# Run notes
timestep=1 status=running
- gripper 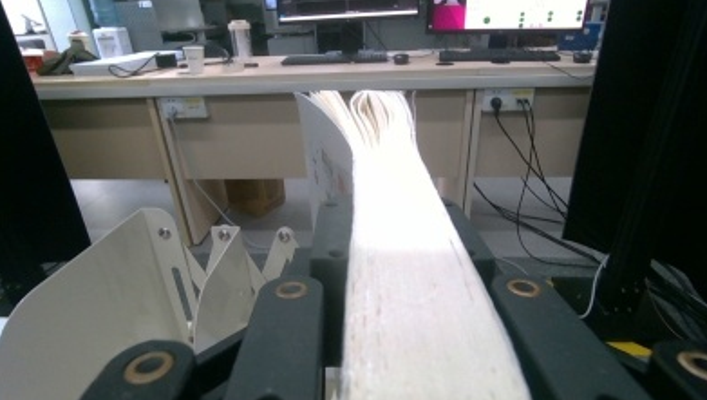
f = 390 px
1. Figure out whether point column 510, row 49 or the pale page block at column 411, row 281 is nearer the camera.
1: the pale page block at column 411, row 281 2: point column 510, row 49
1
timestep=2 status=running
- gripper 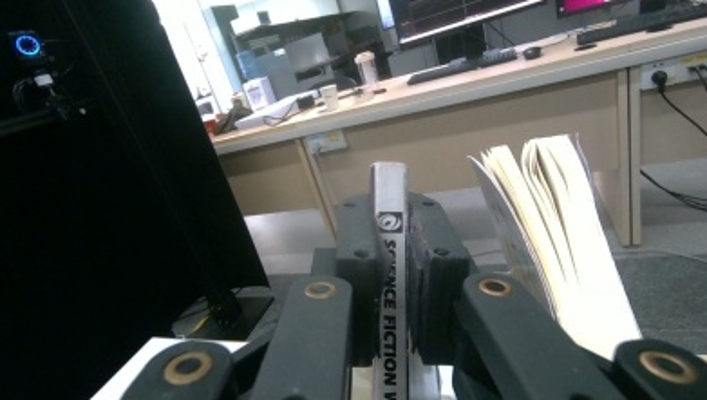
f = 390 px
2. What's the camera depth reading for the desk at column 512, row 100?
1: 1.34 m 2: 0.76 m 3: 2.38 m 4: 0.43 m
1
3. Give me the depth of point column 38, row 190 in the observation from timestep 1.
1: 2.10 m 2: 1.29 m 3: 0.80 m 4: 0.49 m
2
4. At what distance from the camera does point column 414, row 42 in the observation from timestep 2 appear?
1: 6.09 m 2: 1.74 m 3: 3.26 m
2
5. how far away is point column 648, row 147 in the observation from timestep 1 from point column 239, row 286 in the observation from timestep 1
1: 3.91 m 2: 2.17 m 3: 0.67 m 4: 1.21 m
4
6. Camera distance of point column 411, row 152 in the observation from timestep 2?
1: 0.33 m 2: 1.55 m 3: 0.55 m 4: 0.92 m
2
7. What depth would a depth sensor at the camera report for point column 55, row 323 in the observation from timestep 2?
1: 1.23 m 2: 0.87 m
1
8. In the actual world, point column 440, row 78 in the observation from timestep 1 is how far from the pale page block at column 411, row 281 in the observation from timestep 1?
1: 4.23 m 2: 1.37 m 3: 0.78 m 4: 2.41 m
2
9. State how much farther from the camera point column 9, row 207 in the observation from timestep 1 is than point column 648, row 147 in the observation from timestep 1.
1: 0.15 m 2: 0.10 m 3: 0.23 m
3
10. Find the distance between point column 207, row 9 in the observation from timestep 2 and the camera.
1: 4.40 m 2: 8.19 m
1
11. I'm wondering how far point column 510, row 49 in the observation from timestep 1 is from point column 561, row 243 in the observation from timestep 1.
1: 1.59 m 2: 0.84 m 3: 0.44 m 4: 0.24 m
2
